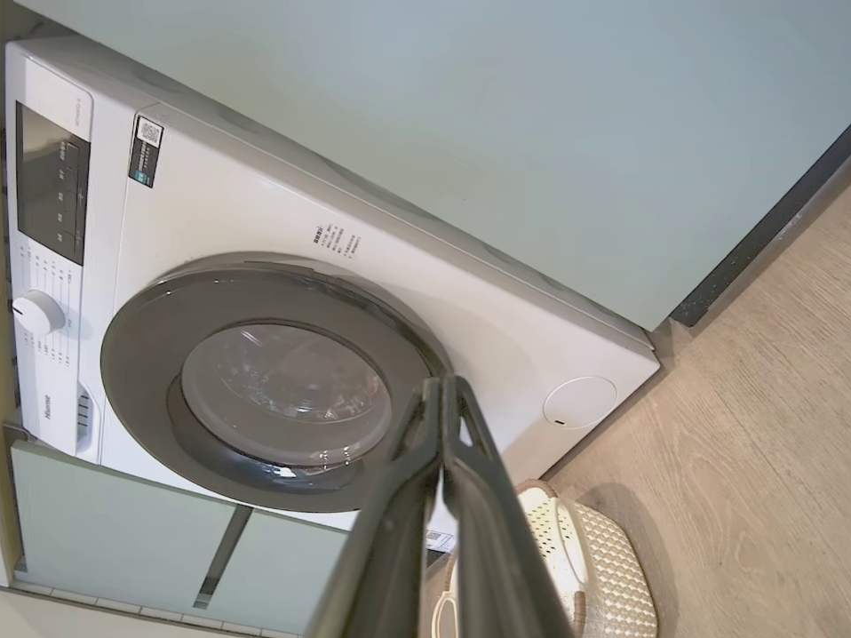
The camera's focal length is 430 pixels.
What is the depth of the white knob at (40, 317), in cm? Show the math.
Physical size ≈ 5.9 cm
Edge pixels: (27, 290), (48, 333)
Apparent size = √((48 - 27)² + (333 - 290)²) = 48 px
Depth = focal length × physical size / apparent size = 430 × 5.9 / 48 = 52.9 cm
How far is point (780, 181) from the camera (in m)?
0.485
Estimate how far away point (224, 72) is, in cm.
39.7
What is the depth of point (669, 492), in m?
0.581
